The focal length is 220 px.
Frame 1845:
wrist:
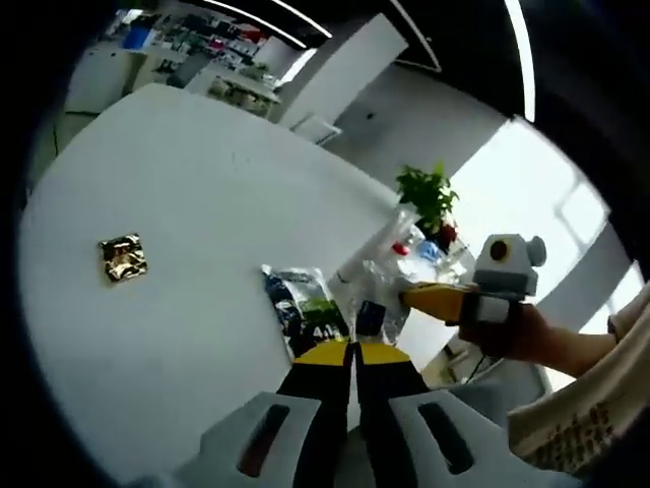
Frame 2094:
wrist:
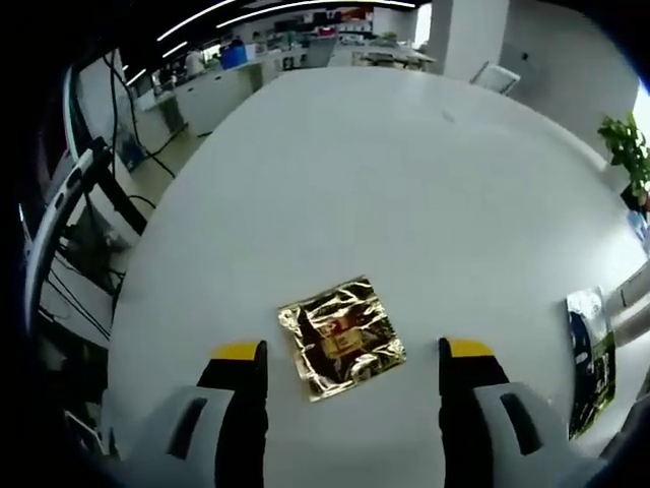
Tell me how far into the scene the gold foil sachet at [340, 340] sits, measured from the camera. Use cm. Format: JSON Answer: {"result_cm": 12.1}
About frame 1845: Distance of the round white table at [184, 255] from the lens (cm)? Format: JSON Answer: {"result_cm": 21.4}
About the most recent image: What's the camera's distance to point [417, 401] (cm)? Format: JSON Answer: {"result_cm": 9.8}
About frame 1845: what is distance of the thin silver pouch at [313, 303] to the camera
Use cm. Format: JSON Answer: {"result_cm": 31.4}
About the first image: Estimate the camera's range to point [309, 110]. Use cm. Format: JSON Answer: {"result_cm": 233.7}
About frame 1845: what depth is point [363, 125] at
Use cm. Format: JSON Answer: {"result_cm": 291.6}
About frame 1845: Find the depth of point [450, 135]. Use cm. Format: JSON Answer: {"result_cm": 221.7}
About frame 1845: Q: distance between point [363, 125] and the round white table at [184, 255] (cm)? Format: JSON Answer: {"result_cm": 334.3}
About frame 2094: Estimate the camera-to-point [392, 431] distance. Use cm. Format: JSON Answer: {"result_cm": 8.8}
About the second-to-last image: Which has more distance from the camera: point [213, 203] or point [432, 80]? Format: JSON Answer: {"result": "point [432, 80]"}
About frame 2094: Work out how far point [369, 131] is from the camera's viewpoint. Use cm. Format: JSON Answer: {"result_cm": 25.6}
